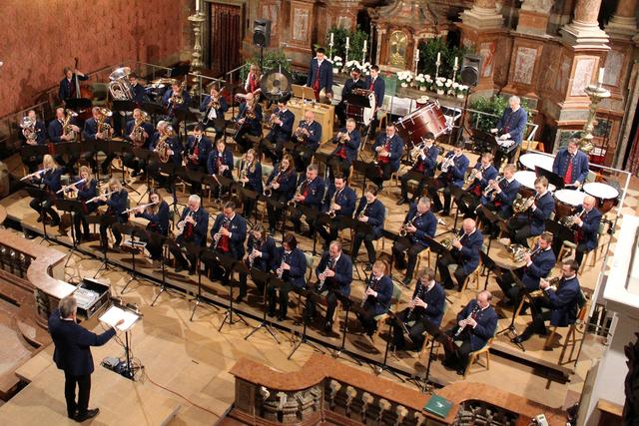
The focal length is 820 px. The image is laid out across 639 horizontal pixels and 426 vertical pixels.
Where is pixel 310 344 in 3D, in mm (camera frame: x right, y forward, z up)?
(-130, 11273, -1812)

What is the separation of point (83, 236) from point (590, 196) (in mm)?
7913

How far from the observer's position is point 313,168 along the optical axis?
12375 millimetres

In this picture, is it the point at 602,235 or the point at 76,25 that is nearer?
the point at 602,235

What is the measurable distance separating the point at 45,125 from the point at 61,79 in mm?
1180

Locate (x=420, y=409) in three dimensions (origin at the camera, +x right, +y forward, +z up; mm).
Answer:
(1093, 8844, -2122)

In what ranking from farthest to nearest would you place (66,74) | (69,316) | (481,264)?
(66,74) → (481,264) → (69,316)

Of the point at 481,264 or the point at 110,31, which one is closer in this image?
the point at 481,264

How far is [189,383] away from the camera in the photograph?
1033 centimetres

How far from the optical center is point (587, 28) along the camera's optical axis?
14938mm

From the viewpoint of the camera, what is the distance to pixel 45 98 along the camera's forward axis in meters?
16.4

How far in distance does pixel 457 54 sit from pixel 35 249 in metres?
8.78

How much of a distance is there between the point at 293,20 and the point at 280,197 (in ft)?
20.4

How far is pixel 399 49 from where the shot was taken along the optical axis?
16.7m

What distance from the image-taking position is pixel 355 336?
11.3m

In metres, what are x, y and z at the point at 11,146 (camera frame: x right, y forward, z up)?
(-5.90, 15.70, 1.28)

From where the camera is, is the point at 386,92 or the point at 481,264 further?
the point at 386,92

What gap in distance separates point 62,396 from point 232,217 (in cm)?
346

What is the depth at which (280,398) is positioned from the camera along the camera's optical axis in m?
9.34

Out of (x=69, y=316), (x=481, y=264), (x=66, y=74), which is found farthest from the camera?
(x=66, y=74)

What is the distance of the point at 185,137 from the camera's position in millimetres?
14656

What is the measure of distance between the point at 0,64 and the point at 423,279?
7.62 meters

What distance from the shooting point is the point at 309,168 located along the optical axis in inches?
491
